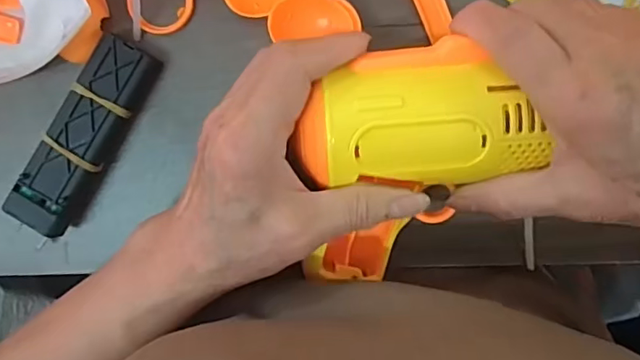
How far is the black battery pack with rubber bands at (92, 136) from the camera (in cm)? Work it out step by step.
Edge pixels: (139, 42), (31, 229)
Physical size ~ 11.6 cm
Size in the image = sqrt((139 - 31)**2 + (229 - 42)**2) = 216 px
Focal length ~ 530 px
Depth = focal length * physical size / size in the image = 530 * 11.6 / 216 = 28.5 cm
